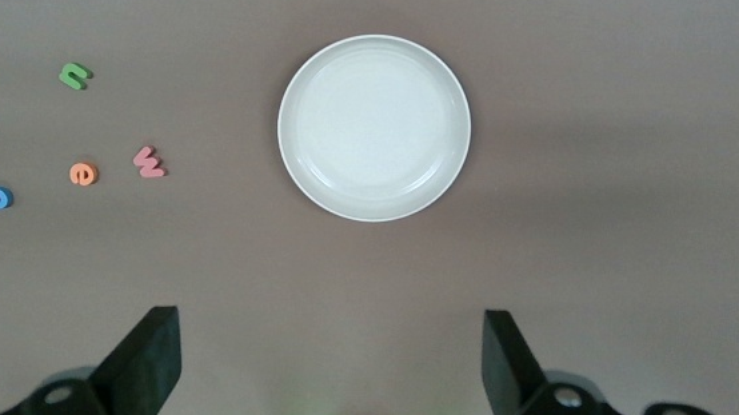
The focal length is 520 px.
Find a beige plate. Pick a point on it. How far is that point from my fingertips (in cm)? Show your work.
Where the fingertips would meet: pixel (336, 322), depth ≈ 16.4 cm
Beige plate: pixel (374, 128), depth ≈ 55.2 cm
Forward = object depth − fingertip depth = 55.2 − 16.4 = 38.8 cm
Right of the fingertips ≈ 1.5 cm
Down from the fingertips ≈ -6.5 cm
Total distance = √(forward² + right² + down²) = √(38.8² + 1.5² + (-6.5)²) = 39.4 cm
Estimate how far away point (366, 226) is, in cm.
58.4
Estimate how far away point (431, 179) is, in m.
0.559
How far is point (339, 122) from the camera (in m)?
0.549
